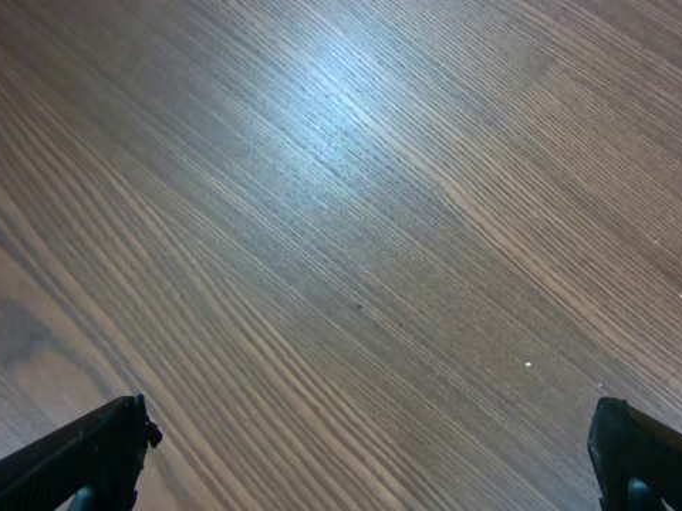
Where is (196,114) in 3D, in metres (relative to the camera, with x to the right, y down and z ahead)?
(-0.091, -0.089, 0.298)

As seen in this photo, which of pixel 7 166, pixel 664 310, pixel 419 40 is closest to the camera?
pixel 664 310

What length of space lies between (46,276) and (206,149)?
0.139 m

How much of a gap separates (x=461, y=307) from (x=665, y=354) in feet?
0.364

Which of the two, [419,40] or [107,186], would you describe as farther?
[107,186]

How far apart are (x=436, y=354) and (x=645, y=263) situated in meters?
0.124

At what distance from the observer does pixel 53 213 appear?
318mm

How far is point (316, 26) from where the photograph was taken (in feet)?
0.932

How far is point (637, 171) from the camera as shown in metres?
0.240

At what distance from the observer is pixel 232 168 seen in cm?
29.1

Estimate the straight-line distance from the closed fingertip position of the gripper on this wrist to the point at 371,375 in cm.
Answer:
17.7

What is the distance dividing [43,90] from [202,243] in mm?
158

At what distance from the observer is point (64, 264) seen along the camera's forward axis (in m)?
0.315

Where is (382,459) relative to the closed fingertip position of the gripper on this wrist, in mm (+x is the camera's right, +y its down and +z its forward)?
(19, 84, 169)

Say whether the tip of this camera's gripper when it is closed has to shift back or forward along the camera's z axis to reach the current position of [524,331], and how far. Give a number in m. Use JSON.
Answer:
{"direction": "forward", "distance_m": 0.155}

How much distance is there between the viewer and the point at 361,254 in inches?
10.69

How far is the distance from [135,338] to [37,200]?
0.117 m

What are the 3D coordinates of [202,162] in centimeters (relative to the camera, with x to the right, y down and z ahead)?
(-8.6, -5.8, 29.6)

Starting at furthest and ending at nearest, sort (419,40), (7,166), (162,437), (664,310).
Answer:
(7,166) → (162,437) → (419,40) → (664,310)

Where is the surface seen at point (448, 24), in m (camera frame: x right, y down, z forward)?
(0.063, -0.136, 0.266)

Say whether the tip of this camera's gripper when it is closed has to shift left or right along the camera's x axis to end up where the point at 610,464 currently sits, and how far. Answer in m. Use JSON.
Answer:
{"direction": "right", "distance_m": 0.046}

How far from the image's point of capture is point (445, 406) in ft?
0.846

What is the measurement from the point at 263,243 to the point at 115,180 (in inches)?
4.32

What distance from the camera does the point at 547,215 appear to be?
0.250m

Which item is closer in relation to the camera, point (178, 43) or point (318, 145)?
point (318, 145)

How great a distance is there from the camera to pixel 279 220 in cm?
28.3
